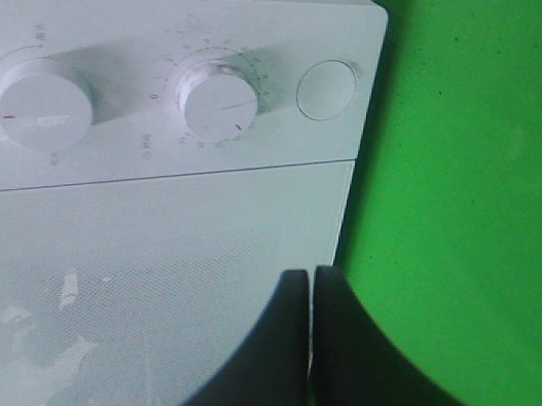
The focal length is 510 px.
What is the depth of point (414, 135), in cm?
28.4
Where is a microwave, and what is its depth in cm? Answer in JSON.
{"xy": [171, 93], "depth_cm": 24.6}
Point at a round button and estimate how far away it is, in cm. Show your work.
Location: (326, 88)
Endpoints: (303, 113), (349, 67)
Span in pixels = sqrt((349 - 303)^2 + (113 - 67)^2) = 65 px
True span ≈ 3.5 cm
Depth = focal length * true span / span in pixels = 510 * 3.5 / 65 = 27.5 cm
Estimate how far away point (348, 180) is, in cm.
31.8
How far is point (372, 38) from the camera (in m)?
0.271
